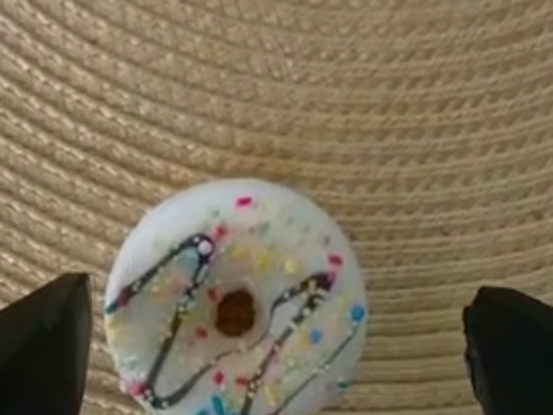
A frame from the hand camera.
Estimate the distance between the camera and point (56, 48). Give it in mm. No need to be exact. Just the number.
125
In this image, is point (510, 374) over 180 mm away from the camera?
No
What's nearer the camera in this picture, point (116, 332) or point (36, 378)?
point (36, 378)
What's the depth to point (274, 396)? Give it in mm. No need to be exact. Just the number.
114
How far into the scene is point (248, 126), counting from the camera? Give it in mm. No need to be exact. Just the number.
129
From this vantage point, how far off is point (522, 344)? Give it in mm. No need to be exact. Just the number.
91
